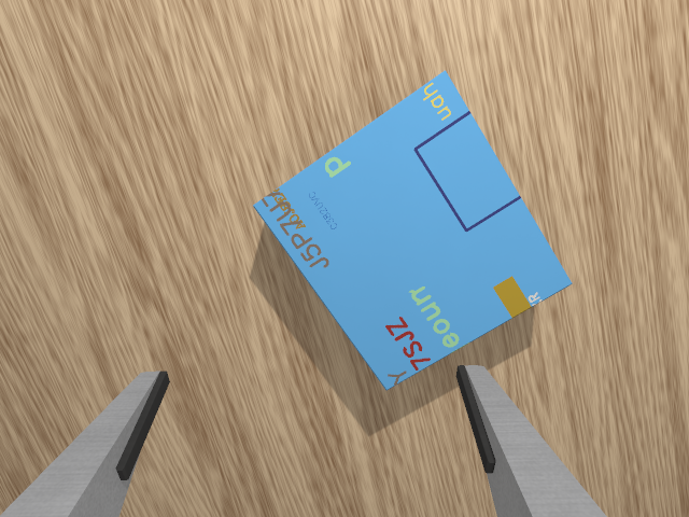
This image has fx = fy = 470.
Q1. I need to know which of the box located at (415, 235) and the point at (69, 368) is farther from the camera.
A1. point at (69, 368)

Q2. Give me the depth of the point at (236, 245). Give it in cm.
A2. 29.8

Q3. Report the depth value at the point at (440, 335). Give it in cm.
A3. 25.2

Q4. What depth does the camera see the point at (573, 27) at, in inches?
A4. 10.1

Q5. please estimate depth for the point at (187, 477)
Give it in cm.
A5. 34.4

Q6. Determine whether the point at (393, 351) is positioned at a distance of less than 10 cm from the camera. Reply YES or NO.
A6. NO

